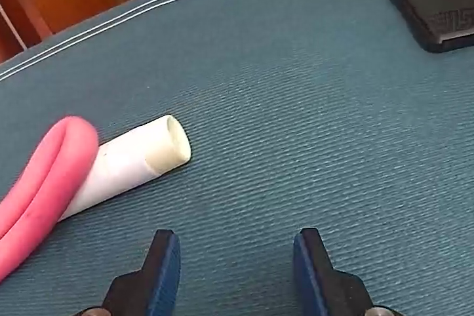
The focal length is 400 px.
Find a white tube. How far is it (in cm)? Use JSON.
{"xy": [142, 154], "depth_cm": 17.3}
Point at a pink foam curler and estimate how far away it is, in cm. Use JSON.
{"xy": [59, 166], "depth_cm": 17.0}
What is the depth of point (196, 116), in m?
0.219
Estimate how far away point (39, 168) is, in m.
0.176
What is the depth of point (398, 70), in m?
0.190
